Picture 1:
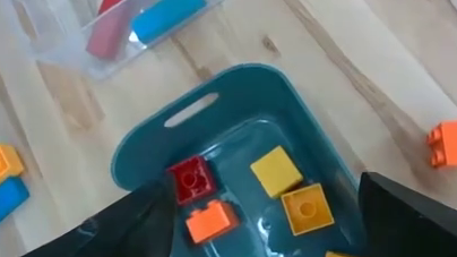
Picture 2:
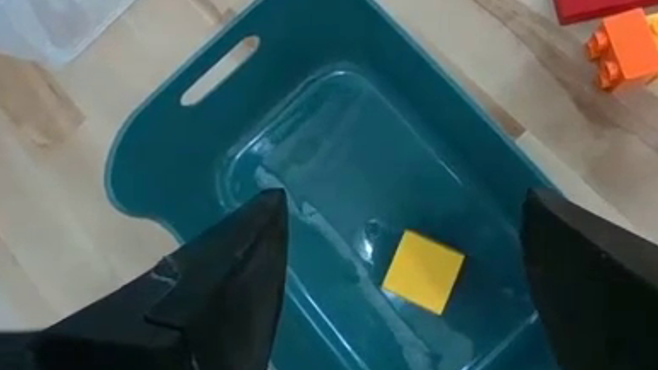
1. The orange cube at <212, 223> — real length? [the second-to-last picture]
approximately 4.0 centimetres
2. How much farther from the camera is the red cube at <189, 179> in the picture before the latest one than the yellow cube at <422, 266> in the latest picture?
5.5 centimetres
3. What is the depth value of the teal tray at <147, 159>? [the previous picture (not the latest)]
approximately 29.2 centimetres
